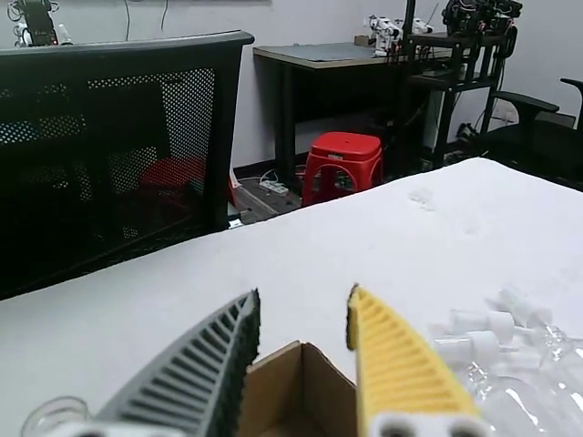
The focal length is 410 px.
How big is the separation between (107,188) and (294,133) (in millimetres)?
2157

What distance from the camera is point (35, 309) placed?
352mm

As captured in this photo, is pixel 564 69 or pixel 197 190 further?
pixel 564 69

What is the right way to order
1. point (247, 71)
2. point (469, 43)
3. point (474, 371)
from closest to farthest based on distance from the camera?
point (474, 371), point (469, 43), point (247, 71)

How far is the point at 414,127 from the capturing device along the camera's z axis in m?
2.723

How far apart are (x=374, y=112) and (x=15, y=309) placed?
8.814 feet

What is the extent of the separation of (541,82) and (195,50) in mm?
2391

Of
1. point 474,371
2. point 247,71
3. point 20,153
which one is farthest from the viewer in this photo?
point 247,71

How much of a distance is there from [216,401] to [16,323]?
0.330 m

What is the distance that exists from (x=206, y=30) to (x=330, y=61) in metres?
0.718

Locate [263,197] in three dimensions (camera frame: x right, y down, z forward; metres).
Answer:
(-0.175, -0.136, 2.480)

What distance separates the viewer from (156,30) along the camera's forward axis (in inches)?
83.04

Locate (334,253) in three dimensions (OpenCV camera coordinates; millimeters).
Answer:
(44, 35, 424)

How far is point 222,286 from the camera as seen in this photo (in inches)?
14.87

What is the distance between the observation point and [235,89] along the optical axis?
499 mm

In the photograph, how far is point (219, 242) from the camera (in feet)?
1.455

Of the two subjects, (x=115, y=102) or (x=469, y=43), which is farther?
(x=469, y=43)

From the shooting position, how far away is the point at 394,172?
261.5 cm

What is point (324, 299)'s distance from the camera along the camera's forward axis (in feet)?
1.188

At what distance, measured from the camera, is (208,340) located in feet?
0.336

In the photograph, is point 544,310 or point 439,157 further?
point 439,157

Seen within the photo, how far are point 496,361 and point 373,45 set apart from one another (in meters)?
2.451

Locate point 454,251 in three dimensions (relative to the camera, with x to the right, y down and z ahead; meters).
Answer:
(0.167, 0.033, 0.428)
